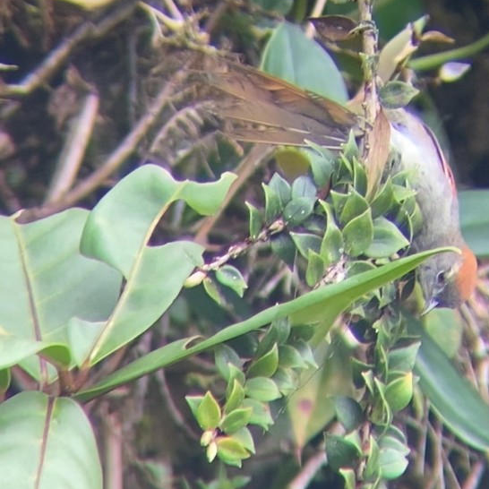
How much length does the large broad leaf at (291, 311) have?
a) 14.2 cm
b) 28.5 cm
c) 7.1 cm
a)
Checking: how far is the large broad leaf at (291, 311) from my camera right now?
a) 49.2 cm
b) 91.8 cm
c) 14.2 cm
d) 26.4 cm
a)
